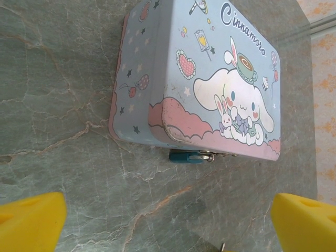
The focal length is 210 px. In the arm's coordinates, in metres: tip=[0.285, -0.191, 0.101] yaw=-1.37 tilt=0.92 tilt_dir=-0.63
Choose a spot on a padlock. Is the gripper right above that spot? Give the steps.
Padlock: pixel (186, 155)
Going straight down, the gripper lands at: (87, 181)
Gap right in the picture ≈ 0.086 m
Gap up in the picture ≈ 0.018 m
Picture right, in the arm's axes = (cos(yaw), sin(yaw)) = (cos(-1.37), sin(-1.37)) = (0.199, -0.980)
Picture up, in the arm's axes = (-sin(yaw), cos(yaw)) = (0.980, 0.199)
Move = gap right * picture right + gap up * picture up = 0.086 * (0.199, -0.980) + 0.018 * (0.980, 0.199) = (0.035, -0.081) m
New position = tip + move = (0.285, -0.191) + (0.035, -0.081) = (0.320, -0.272) m
Length of the move = sqrt(0.035^2 + (-0.081)^2) = 0.088 m
Lined up (within 0.02 m)? 0.088 >= 0.02, so no
